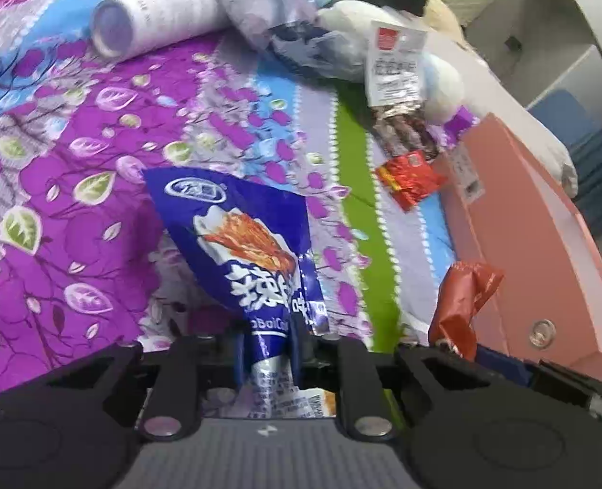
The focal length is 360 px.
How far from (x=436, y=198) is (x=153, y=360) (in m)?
0.388

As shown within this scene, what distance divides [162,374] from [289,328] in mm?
55

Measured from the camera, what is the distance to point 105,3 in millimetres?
200

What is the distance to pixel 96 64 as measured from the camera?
215 millimetres

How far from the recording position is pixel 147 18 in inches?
8.49

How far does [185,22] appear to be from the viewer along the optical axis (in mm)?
259

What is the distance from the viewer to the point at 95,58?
0.218m

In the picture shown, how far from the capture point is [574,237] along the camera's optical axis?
1.659 feet

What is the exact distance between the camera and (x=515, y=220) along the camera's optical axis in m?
0.309

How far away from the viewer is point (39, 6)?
18.8 cm

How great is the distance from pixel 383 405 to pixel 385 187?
0.299 metres

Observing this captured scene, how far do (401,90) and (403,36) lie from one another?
0.223ft

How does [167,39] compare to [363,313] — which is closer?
[363,313]

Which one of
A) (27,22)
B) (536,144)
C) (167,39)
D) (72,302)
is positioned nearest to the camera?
(72,302)

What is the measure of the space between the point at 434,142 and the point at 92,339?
1.438 ft

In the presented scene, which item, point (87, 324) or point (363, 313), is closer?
point (87, 324)

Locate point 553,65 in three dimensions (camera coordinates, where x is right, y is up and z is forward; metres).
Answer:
(1.521, 1.027, 1.512)

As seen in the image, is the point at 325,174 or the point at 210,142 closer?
the point at 210,142

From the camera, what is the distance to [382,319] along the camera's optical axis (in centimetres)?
24.4

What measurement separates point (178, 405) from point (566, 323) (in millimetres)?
297

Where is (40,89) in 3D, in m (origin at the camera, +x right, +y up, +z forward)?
(-0.169, 0.103, 0.172)

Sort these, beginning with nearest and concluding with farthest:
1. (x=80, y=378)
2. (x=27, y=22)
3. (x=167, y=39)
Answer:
(x=80, y=378), (x=27, y=22), (x=167, y=39)

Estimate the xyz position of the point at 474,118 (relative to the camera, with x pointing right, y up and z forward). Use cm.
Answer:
(32.2, 22.7, 57.1)
